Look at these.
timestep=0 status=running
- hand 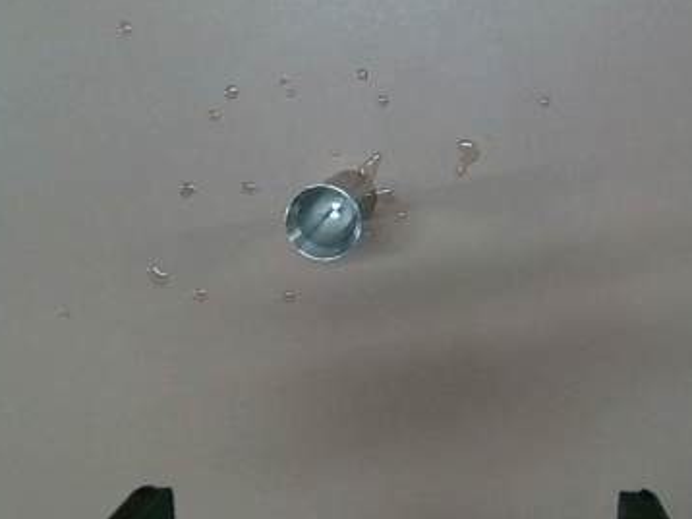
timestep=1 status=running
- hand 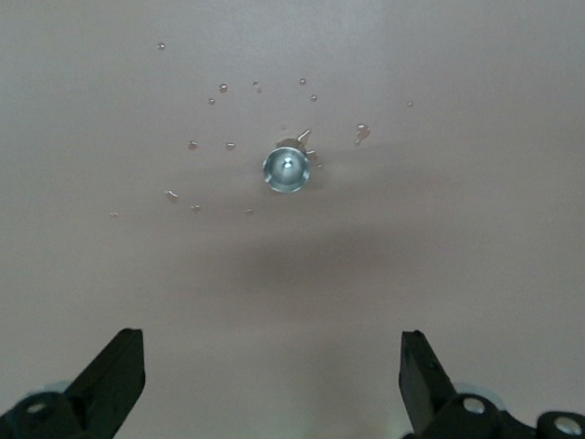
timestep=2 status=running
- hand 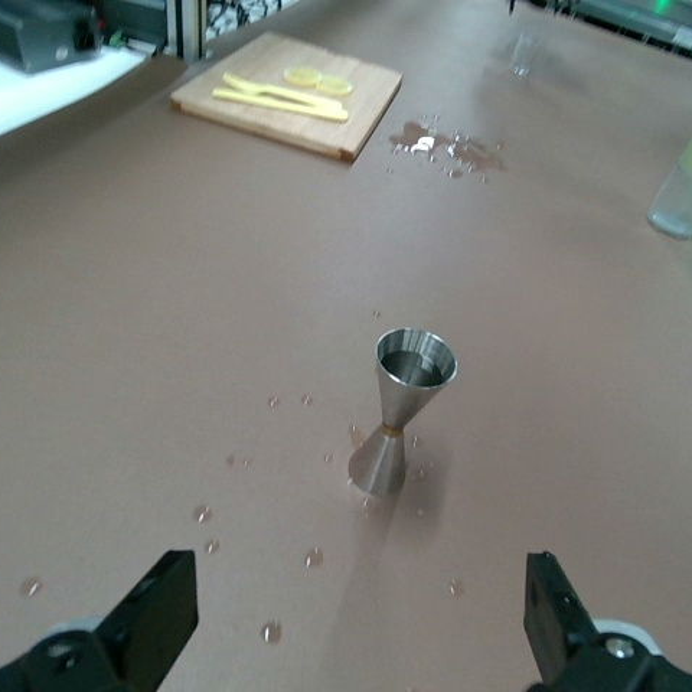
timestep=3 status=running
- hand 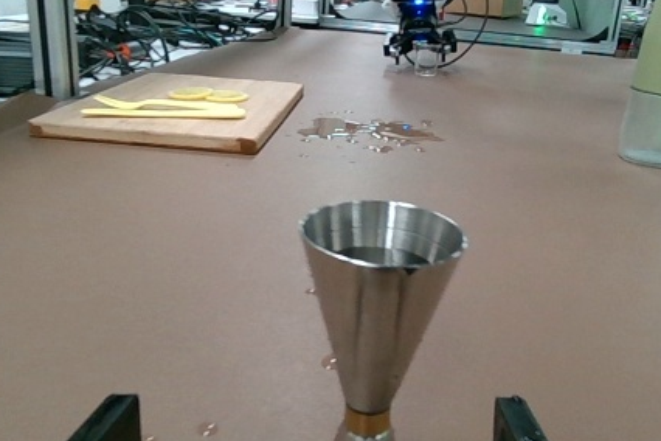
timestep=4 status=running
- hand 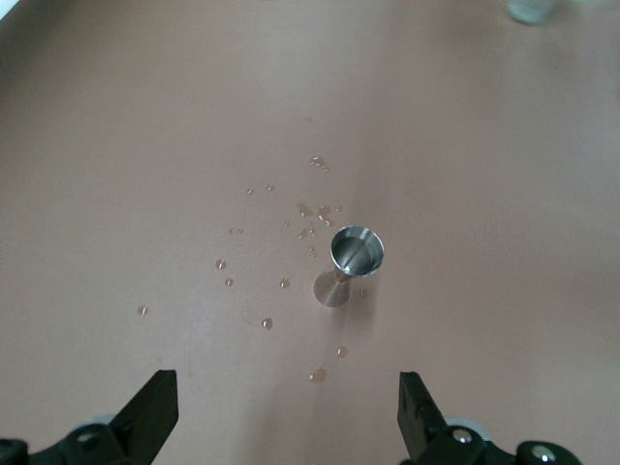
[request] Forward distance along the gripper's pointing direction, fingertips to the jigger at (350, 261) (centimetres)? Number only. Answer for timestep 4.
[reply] 18
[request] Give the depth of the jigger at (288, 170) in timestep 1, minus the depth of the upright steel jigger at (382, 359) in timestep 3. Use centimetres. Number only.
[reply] 29
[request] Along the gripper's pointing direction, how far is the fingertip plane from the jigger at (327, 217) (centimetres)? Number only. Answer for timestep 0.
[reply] 31
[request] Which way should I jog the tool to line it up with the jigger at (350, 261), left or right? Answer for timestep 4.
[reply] right
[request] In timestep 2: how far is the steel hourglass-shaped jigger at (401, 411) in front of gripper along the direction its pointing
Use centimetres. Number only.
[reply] 17
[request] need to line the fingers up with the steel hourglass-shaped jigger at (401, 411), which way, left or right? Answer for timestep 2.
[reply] right
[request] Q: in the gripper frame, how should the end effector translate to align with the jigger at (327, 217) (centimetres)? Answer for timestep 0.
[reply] 7 to the left, 4 up
